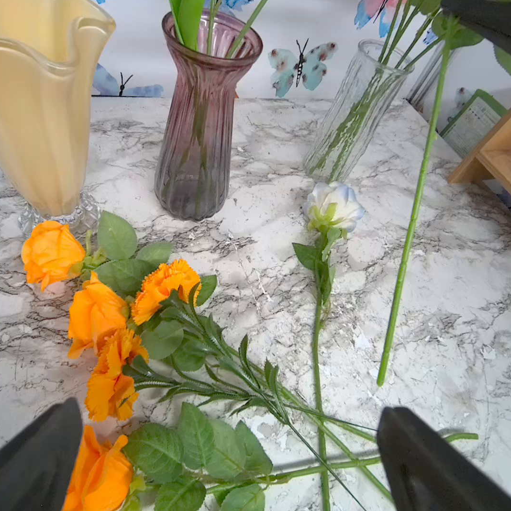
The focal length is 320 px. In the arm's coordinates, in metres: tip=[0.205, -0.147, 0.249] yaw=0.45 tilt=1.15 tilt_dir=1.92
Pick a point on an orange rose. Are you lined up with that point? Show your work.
Orange rose: at (97, 477)
Going straight down, the gripper lands at: (169, 479)
Offset right in the picture ~ -0.053 m
Offset up in the picture ~ -0.002 m
Picture right, in the arm's axes = (cos(yaw), sin(yaw)) = (cos(0.45), sin(0.45)) = (0.900, 0.435)
Picture up, in the arm's axes = (-sin(yaw), cos(yaw)) = (-0.435, 0.900)
Move = offset right * picture right + offset up * picture up = -0.053 * (0.900, 0.435) + (-0.002) * (-0.435, 0.900) = (-0.047, -0.025) m
Goal = tip + move = (0.205, -0.147) + (-0.047, -0.025) = (0.158, -0.172) m
Distance to move = sqrt((-0.047)**2 + (-0.025)**2) = 0.053 m
Lined up (within 0.02 m)? 0.053 >= 0.02, so no
